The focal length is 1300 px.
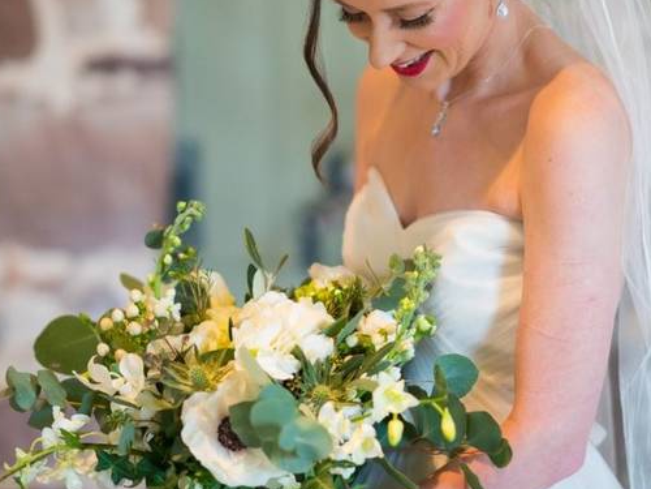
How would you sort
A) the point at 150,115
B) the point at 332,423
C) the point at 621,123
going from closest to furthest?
the point at 332,423, the point at 621,123, the point at 150,115

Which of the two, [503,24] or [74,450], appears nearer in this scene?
[74,450]

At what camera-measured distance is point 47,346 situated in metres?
1.53

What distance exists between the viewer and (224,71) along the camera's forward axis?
329cm

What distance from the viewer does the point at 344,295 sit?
1.50 meters

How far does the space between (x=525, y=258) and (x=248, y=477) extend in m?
0.43

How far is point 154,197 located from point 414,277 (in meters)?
1.68

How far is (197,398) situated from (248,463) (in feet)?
0.28

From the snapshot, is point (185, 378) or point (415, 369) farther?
point (415, 369)

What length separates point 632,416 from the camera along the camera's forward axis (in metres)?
1.70

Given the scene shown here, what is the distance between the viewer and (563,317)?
4.72ft

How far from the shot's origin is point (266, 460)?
1.28m

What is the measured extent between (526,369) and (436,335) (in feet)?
0.75

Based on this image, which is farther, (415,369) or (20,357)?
(20,357)

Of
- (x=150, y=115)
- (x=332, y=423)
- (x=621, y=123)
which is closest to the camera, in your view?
(x=332, y=423)

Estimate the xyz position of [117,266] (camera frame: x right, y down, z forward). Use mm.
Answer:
(-482, 51, 3028)

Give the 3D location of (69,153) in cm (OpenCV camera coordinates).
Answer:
(-59, -21, 299)

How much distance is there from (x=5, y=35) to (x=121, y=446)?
1.83 m

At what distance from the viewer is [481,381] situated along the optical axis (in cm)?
168

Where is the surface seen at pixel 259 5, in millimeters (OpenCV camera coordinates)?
(-167, -605, 3274)

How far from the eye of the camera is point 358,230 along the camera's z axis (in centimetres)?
183

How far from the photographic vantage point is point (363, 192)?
1.85 meters

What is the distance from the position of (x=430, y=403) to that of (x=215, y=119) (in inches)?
80.2
